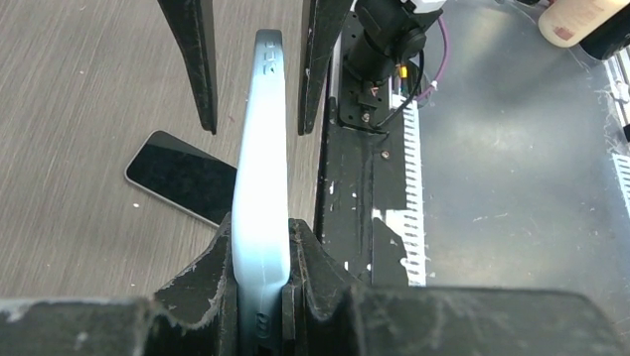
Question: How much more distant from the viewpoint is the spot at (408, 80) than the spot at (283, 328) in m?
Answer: 0.538

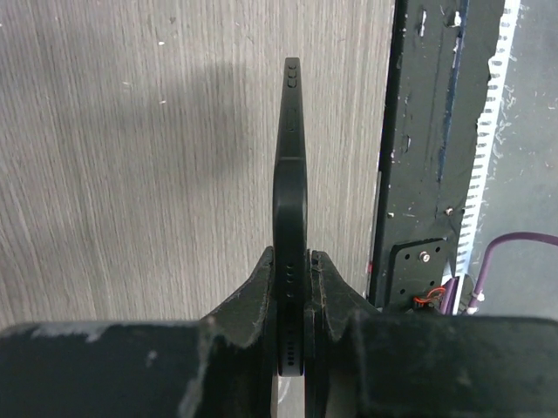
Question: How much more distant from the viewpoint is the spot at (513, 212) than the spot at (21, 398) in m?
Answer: 0.387

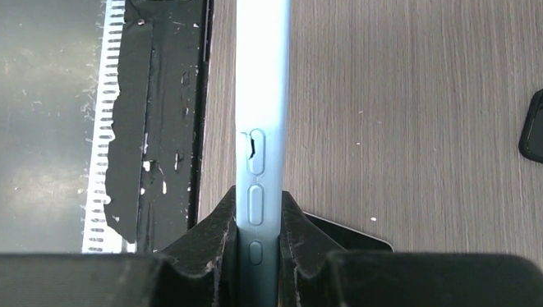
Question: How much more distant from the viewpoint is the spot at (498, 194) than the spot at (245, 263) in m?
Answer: 0.260

